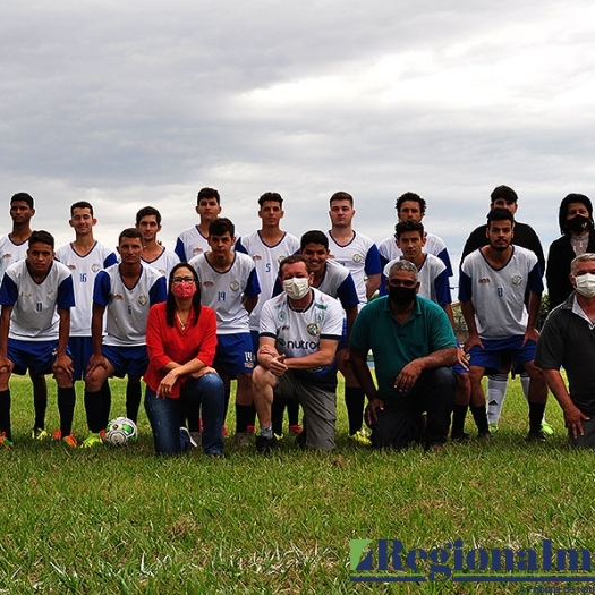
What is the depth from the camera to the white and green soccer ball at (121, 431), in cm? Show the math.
Edges: (105, 431), (137, 431)
Actual span parallel to the image plane ≈ 30.0 cm
Span in the image = 137 − 105 = 32 px
Focal length ≈ 920 px
Depth = focal length × actual span ÷ span in the image = 920 × 30.0 ÷ 32 = 862.5 cm
